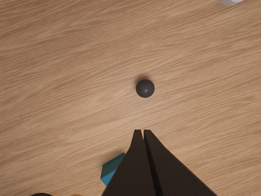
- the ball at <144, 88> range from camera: 13.0 inches
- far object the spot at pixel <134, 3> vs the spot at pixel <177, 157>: the spot at pixel <177, 157>
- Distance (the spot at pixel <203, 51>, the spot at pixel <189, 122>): 6.4 inches
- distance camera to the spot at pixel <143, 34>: 13.6 inches
